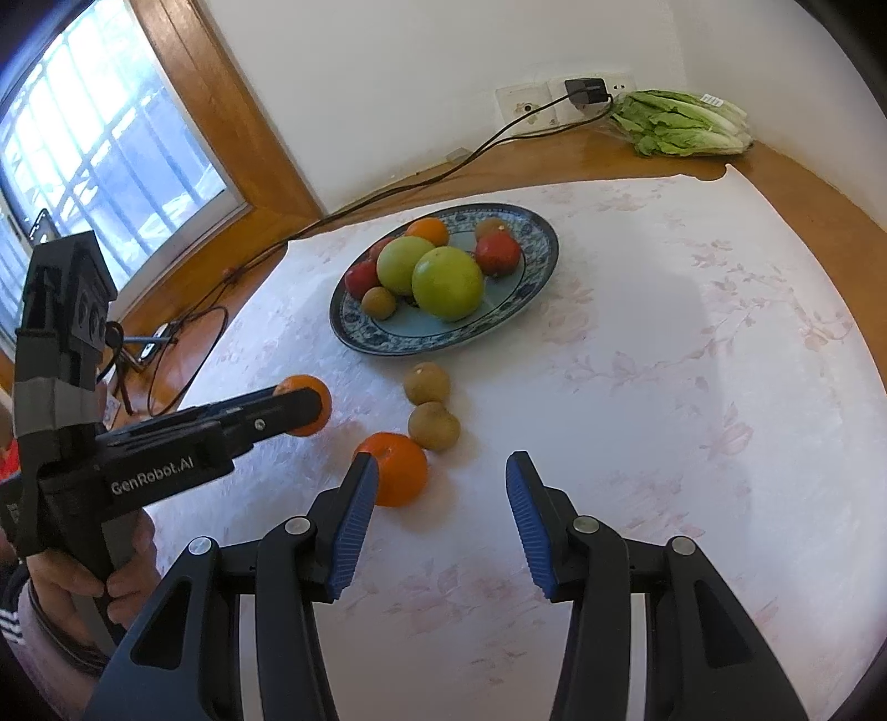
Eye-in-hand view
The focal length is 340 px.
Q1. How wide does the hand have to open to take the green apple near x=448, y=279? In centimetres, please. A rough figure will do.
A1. Looks like 4 cm.

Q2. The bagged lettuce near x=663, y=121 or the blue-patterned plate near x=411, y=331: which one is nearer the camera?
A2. That's the blue-patterned plate.

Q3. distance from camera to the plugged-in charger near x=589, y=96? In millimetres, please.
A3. It's about 347 mm away.

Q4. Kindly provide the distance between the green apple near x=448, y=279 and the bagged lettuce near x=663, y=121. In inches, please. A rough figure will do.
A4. Around 15 in, point to point.

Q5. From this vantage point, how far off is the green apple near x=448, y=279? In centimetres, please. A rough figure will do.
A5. It's 19 cm away.

